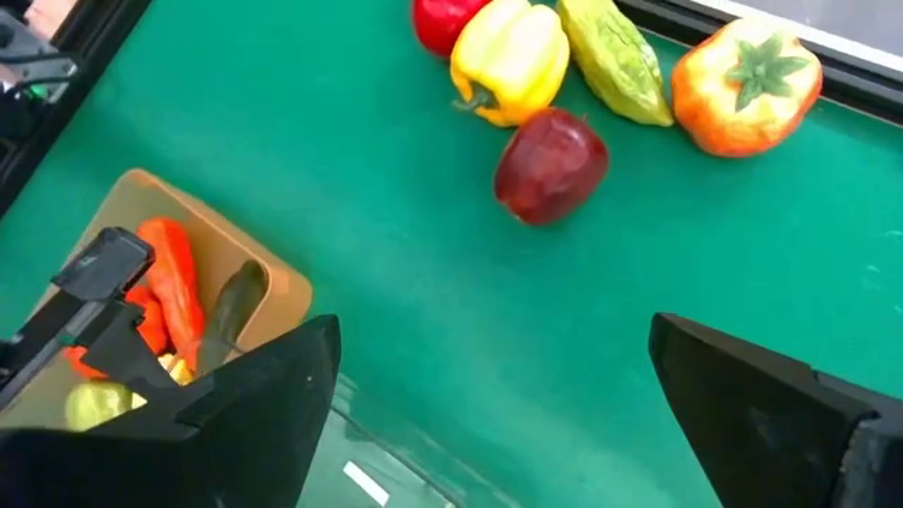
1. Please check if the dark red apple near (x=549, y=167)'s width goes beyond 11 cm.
no
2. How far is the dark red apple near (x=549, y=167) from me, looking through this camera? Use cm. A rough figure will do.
29
